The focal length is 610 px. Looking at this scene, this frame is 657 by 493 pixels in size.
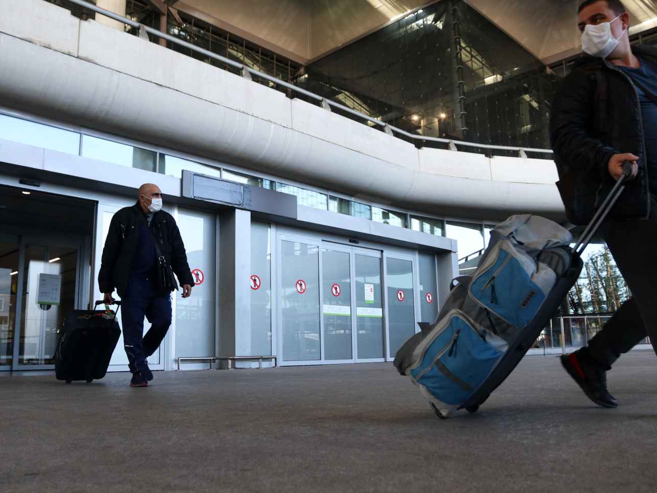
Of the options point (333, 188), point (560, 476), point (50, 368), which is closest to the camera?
point (560, 476)

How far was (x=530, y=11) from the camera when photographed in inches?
913

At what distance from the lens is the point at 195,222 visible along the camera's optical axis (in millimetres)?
11891

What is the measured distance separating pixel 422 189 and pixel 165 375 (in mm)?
9633

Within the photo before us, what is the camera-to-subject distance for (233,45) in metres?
21.3

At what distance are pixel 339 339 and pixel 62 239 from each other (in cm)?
626

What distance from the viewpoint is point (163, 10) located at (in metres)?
19.2

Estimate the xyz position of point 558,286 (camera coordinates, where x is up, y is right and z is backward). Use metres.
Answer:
(-0.15, 0.88, -2.31)

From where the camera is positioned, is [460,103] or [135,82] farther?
[460,103]

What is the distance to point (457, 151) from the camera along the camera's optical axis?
17572 mm

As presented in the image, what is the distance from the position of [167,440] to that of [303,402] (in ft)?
5.13

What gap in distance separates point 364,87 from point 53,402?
19197 millimetres

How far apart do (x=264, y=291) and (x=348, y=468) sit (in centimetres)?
1111

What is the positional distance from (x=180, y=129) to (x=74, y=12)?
8.07 ft

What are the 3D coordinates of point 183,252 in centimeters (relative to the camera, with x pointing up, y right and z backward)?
(-6, -140, -597)

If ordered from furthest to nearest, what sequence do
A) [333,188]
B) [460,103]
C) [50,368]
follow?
[460,103]
[333,188]
[50,368]

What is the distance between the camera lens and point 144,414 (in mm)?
3000

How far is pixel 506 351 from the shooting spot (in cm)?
229

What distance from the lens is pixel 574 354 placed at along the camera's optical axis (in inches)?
109

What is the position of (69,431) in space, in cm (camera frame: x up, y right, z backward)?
(-72, -101, -242)

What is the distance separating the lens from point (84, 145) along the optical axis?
10324 mm

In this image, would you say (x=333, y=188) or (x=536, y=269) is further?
(x=333, y=188)

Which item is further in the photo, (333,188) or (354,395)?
(333,188)
